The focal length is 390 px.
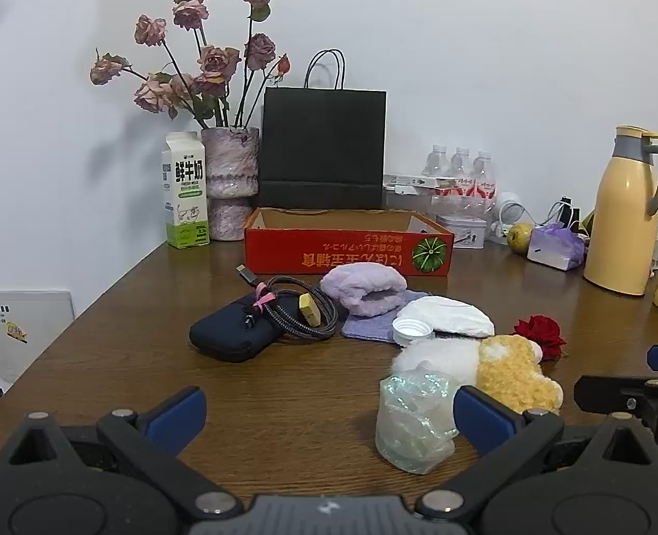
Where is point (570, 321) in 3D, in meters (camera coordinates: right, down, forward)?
(0.329, 0.068, 0.451)

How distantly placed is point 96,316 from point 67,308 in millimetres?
670

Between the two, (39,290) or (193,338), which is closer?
(193,338)

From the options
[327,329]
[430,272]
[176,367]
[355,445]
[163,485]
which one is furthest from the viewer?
[430,272]

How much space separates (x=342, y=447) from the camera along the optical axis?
0.793ft

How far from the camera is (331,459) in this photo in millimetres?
231

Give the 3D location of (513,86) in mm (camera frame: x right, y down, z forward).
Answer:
(476, -481, 852)

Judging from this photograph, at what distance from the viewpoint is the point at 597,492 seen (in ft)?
0.161

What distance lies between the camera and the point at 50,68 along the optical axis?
2.397ft

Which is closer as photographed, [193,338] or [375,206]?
[193,338]

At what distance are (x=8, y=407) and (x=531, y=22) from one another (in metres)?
1.274

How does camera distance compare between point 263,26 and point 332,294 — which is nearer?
point 332,294

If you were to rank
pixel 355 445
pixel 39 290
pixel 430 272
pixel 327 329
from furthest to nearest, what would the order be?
pixel 39 290 > pixel 430 272 > pixel 327 329 > pixel 355 445

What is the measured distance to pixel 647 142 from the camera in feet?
1.645

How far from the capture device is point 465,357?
26.8cm

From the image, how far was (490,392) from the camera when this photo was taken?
0.789 feet

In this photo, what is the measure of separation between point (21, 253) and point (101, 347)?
2.746 feet

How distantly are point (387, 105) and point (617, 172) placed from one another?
532 mm

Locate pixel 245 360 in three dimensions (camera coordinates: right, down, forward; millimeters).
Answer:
(-78, 85, 345)

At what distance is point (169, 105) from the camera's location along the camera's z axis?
65.3 centimetres

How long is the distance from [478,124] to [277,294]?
74.9 centimetres

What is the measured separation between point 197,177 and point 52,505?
2.455ft

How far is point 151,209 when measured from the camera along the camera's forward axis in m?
0.873
